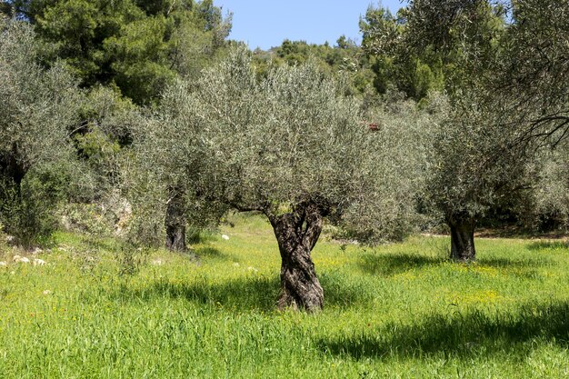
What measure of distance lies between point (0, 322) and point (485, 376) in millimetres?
7781

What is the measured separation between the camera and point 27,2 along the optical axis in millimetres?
29438

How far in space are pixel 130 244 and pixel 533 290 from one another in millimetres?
10115

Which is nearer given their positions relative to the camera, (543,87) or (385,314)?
(543,87)

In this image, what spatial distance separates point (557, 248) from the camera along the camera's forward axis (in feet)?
80.5

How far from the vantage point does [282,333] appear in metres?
8.13

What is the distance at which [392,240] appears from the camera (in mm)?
27969

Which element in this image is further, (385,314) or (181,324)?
(385,314)

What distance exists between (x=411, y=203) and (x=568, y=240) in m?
13.9

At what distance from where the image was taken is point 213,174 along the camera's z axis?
991 cm

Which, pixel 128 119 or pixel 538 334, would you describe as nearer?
pixel 538 334

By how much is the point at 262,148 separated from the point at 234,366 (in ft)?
14.5

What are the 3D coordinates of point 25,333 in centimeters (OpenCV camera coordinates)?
(-398, 221, 780)

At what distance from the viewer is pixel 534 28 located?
25.8 ft

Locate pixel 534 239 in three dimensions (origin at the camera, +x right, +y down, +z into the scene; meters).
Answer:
(16.63, 3.33, 33.75)

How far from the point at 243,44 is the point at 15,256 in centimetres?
1021

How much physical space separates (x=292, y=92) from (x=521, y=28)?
450 cm

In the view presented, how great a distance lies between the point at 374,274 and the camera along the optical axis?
57.1 feet

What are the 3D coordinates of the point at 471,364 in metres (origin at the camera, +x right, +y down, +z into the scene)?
(2.49, 2.33, 6.75)

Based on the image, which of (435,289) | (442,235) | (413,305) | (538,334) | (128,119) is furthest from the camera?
(442,235)

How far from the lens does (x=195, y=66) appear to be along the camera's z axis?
34.6m

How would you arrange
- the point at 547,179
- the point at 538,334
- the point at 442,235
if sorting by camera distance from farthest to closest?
the point at 442,235 → the point at 547,179 → the point at 538,334

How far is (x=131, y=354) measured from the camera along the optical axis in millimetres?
6945
